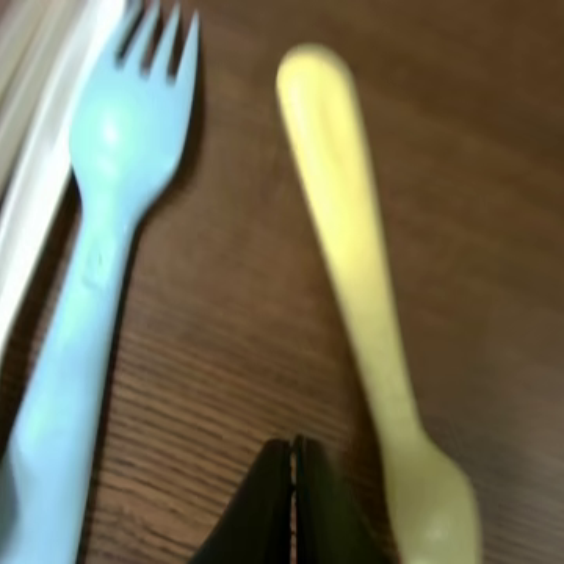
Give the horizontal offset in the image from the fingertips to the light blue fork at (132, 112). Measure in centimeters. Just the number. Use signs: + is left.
+3.9
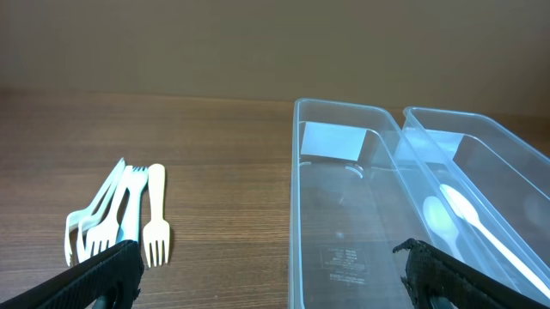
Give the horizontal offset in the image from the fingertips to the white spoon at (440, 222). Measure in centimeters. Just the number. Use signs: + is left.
-17.5
